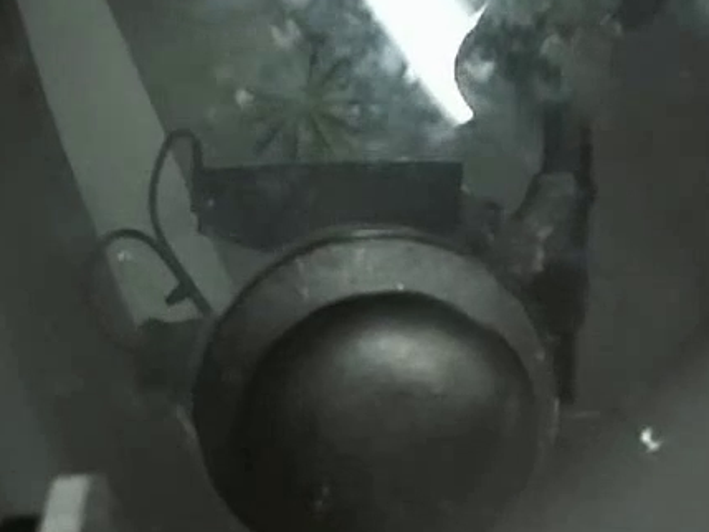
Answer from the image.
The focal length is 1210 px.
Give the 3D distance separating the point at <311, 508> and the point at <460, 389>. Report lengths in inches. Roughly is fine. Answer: Approximately 1in
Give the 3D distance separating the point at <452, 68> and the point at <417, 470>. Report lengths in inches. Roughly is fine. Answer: Approximately 3in
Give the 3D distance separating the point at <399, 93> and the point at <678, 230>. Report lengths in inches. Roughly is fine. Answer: Approximately 2in
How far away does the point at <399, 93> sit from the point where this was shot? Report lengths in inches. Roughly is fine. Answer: Approximately 9in
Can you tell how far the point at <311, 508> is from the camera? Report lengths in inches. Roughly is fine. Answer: Approximately 7in
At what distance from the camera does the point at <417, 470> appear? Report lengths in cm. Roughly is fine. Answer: Approximately 18cm
